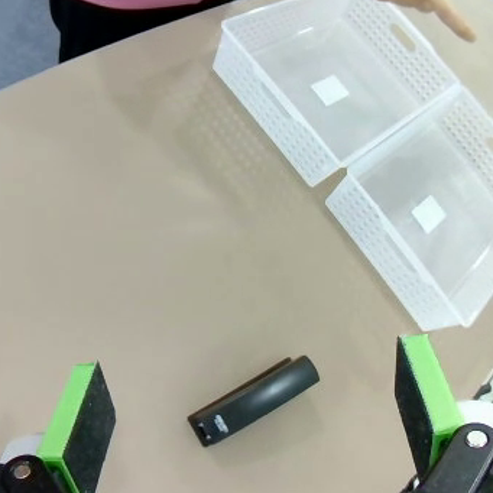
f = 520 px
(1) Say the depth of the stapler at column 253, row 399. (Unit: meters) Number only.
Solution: 0.437
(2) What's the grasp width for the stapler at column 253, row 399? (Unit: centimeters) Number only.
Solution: 3.4
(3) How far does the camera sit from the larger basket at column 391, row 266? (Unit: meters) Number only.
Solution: 0.553
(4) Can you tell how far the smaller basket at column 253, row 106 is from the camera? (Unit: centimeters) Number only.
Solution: 60.2
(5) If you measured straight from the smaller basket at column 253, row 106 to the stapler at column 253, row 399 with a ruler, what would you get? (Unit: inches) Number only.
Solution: 13.1
